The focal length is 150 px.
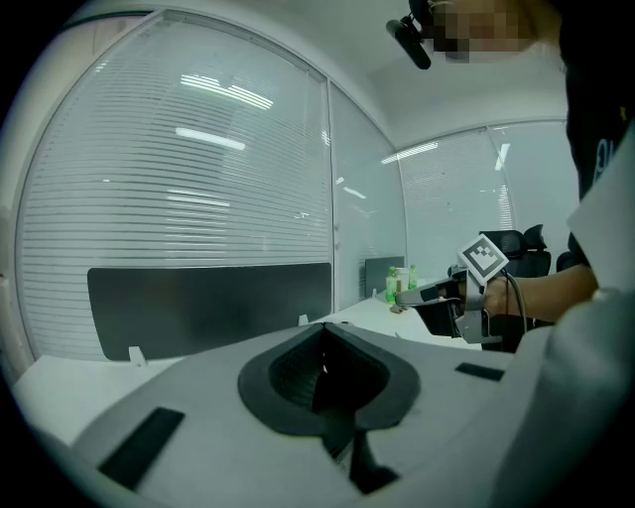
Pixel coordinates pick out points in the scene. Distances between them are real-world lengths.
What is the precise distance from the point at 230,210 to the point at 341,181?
0.609 metres

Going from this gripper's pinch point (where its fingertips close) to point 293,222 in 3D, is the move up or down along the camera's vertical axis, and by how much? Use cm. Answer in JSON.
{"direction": "up", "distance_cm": 16.3}

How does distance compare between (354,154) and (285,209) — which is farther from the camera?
(354,154)

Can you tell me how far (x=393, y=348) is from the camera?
6.6cm

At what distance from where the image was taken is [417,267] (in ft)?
5.026

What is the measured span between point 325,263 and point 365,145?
1.063m

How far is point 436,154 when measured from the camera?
1302 mm

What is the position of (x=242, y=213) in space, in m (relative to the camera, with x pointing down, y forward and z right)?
(-0.119, 0.446, -0.253)

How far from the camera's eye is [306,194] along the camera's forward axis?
62.8 cm

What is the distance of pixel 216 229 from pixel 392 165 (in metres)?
1.786

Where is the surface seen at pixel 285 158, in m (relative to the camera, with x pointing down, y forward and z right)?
(-0.384, 0.557, -0.147)

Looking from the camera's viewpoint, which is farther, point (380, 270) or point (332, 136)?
point (380, 270)

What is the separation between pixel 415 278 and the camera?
34.38 inches

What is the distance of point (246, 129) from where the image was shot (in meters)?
0.438

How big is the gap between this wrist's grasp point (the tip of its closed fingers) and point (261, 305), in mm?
397

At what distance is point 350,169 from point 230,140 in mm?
695

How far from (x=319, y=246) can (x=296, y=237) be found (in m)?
0.130

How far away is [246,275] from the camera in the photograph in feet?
1.343

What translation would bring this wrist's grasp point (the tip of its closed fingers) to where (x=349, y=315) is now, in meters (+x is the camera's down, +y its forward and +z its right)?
(0.255, 0.563, 0.130)

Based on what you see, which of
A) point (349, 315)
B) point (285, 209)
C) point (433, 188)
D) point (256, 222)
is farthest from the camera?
point (433, 188)

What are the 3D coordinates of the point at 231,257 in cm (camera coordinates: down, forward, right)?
(2.2, 42.0, -27.4)

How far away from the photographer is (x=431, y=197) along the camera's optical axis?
1.404 meters

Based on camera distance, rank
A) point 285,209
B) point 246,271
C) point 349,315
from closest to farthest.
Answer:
point 246,271 → point 285,209 → point 349,315

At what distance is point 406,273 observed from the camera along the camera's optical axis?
2.687 ft

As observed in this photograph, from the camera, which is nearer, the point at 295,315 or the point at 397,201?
the point at 295,315

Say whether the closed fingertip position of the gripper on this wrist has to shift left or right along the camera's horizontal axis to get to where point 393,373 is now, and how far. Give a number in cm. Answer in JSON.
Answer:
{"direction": "right", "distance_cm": 2.1}

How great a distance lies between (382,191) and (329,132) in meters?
0.680
